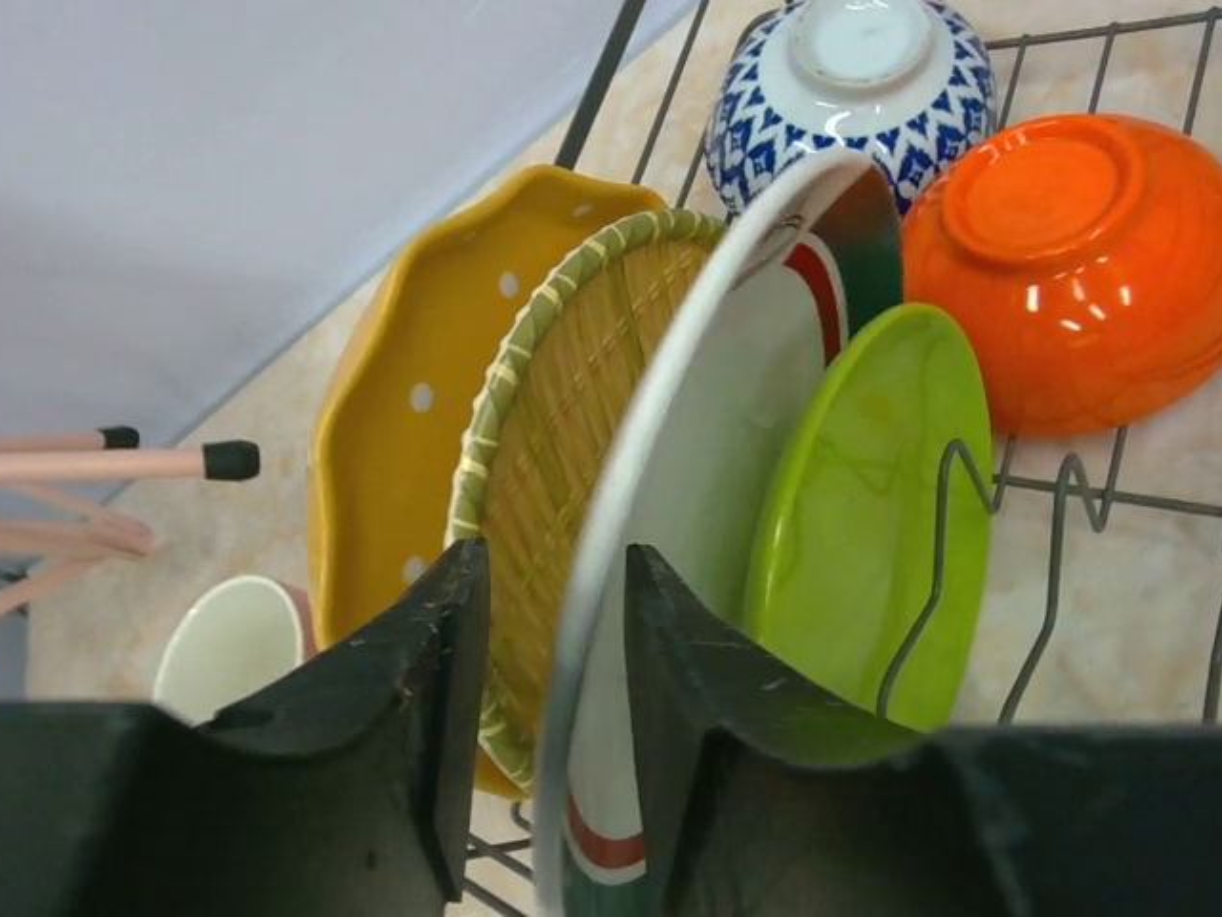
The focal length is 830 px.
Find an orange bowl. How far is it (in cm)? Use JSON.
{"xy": [1093, 249], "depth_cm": 23.2}
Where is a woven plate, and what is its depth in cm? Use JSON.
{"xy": [568, 421], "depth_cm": 21.5}
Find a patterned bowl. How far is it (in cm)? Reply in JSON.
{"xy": [854, 86], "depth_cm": 29.2}
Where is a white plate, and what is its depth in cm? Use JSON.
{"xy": [701, 459], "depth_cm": 19.2}
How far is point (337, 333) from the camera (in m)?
0.539
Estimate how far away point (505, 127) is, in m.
0.529
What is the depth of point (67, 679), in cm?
54.8
